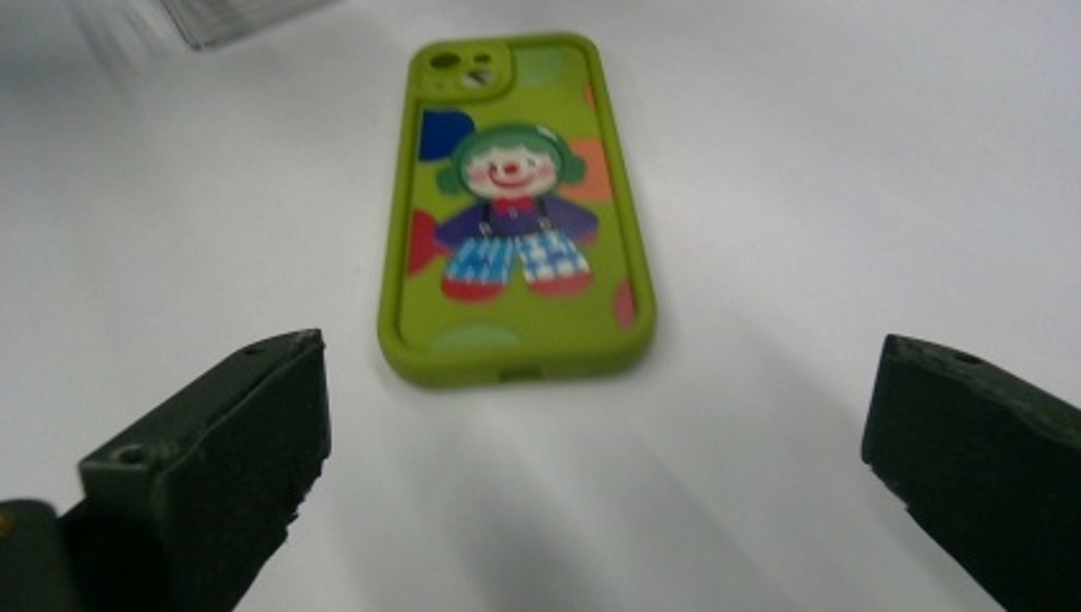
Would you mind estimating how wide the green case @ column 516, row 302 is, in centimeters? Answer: 7.3
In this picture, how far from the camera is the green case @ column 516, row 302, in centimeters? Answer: 15.1
